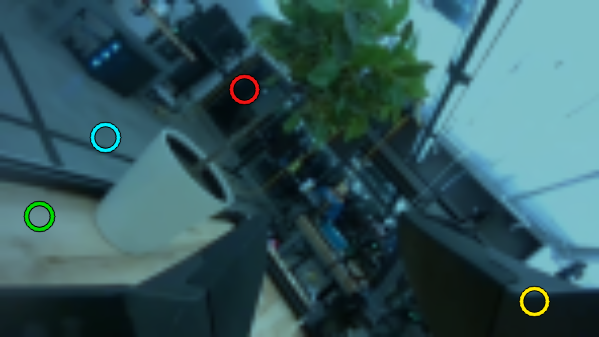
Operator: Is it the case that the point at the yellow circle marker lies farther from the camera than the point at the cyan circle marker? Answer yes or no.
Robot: no
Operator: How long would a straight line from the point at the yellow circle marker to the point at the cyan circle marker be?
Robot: Straight line: 2.96 m.
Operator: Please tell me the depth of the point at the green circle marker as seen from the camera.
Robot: Around 0.32 m.
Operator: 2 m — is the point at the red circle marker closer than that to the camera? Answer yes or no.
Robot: no
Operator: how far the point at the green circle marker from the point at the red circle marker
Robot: Straight line: 4.87 m.
